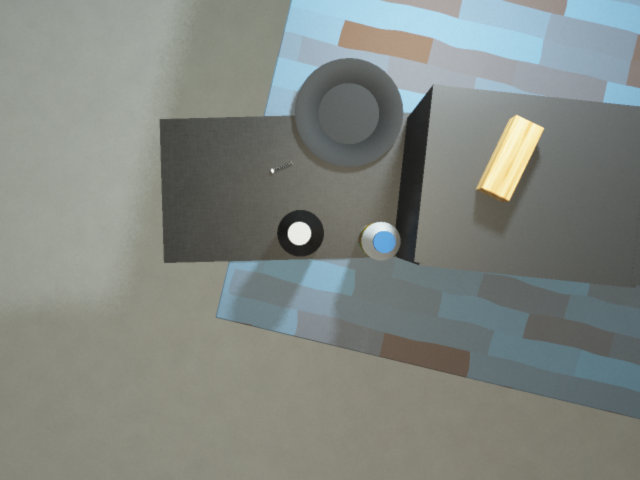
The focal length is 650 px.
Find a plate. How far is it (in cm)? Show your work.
Pixel: (349, 112)
Edges: (349, 58), (349, 166)
Size in pixels = 166 − 58 = 108 px
Physical size ≈ 16.8 cm
Depth = focal length × physical size / size in pixels = 650 × 16.8 / 108 = 101.1 cm
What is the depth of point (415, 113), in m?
0.93
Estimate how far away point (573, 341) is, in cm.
103.9
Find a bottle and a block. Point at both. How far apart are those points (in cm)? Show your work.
Bottle: at (379, 240), depth ≈ 88.3 cm
Block: at (510, 158), depth ≈ 76.2 cm
Offset in the image plane ≈ 17.1 cm
Depth offset = 88.3 − 76.2 = 12.1 cm
Straight-line distance = √(offset in the image plane² + depth offset²) = √(17.1² + 12.1²) = 20.9 cm
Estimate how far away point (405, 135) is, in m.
1.03
